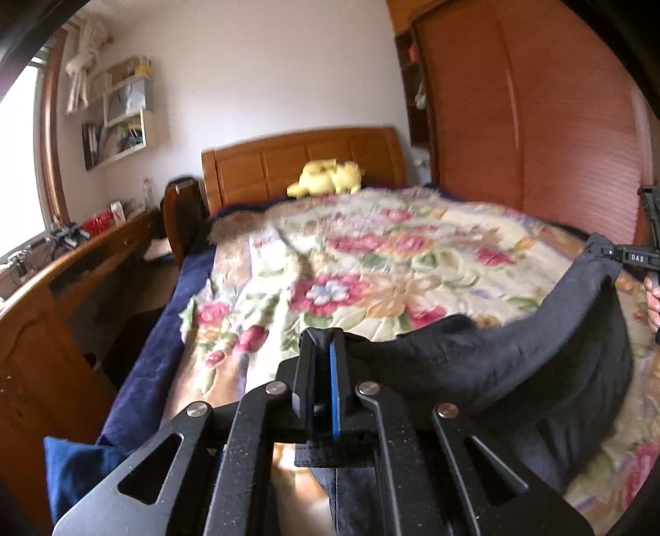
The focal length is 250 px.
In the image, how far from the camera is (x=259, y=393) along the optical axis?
75mm

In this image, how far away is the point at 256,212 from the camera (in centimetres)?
137.4

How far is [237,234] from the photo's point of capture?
45.94 inches

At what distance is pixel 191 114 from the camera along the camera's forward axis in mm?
1292

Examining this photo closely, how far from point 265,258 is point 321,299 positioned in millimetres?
375

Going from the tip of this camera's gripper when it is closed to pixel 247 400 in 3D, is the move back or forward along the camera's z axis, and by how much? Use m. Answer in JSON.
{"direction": "back", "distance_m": 0.059}

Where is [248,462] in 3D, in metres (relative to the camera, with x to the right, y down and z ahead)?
(-0.018, 0.045, 0.048)

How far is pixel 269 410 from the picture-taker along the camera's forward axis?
0.070 meters

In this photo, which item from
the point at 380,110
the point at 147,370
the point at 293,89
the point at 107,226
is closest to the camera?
the point at 147,370

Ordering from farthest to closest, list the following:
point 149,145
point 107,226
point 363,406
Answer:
point 149,145
point 107,226
point 363,406

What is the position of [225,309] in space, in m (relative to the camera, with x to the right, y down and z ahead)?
(-0.248, 0.082, 0.611)

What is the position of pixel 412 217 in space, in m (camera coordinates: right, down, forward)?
(0.410, -0.274, 1.099)

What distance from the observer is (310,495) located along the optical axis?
0.207 metres

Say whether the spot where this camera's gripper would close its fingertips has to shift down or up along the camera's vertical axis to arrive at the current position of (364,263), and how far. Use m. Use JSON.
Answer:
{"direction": "up", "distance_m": 0.074}

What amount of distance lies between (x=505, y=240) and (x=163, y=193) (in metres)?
1.942

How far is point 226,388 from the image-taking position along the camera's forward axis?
369 millimetres

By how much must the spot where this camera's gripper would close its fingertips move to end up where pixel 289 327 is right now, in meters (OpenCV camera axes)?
(-0.067, 0.067, 0.371)

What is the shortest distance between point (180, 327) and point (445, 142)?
5.599ft

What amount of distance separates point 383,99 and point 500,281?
1723 mm

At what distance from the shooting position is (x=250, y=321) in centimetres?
53.3

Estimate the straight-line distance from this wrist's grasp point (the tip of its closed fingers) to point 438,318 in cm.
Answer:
40.0

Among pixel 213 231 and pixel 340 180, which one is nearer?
pixel 213 231

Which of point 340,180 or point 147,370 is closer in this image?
point 147,370

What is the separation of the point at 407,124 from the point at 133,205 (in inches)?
84.50

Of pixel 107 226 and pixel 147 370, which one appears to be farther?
pixel 107 226

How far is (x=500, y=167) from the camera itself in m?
0.994

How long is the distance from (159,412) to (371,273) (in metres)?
0.575
